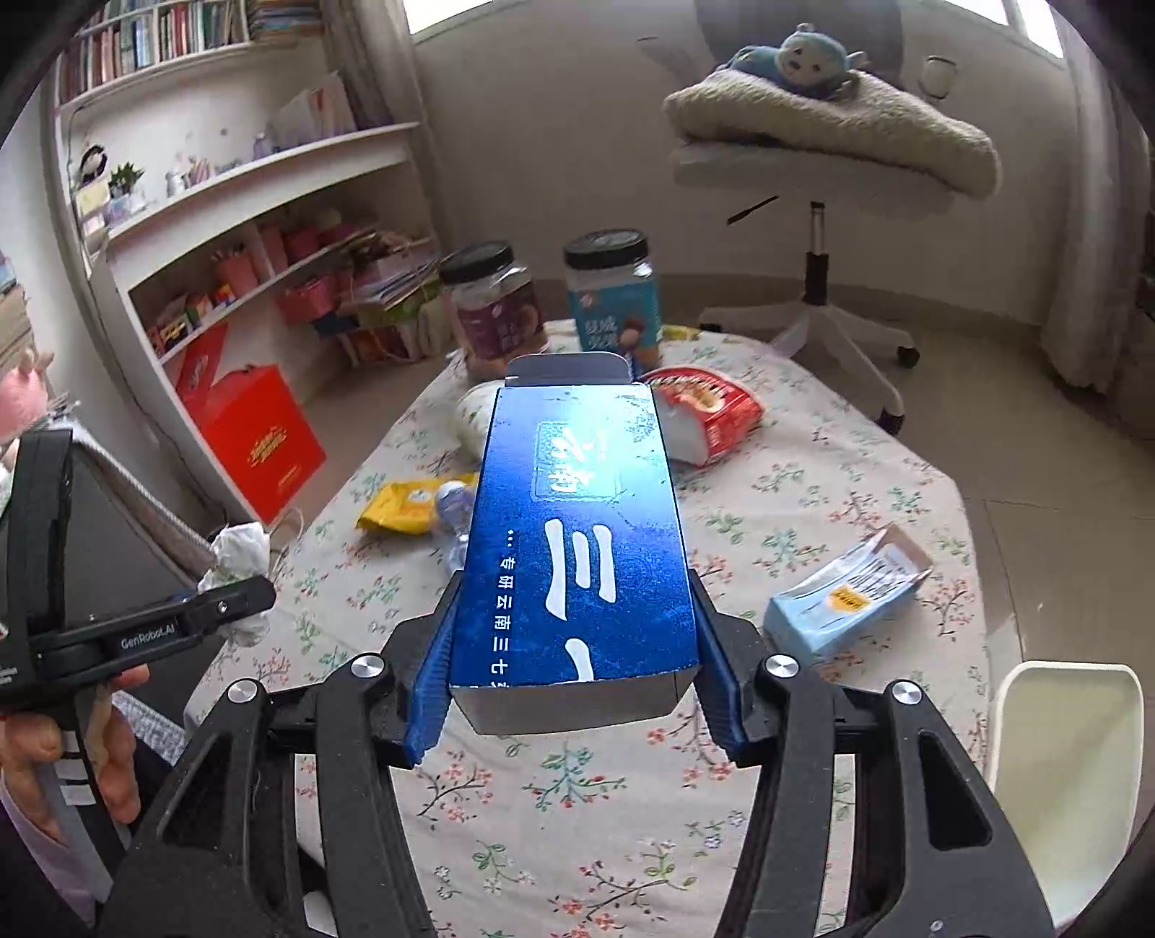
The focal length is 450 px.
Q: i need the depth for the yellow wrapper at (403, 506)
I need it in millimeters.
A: Roughly 395 mm.
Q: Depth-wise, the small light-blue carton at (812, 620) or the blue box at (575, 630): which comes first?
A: The blue box is in front.
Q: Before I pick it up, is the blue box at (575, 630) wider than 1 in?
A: yes
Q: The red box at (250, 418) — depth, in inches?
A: It's 31.1 in away.
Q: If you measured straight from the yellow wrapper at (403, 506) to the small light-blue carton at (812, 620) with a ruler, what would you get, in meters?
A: About 0.350 m, straight-line.
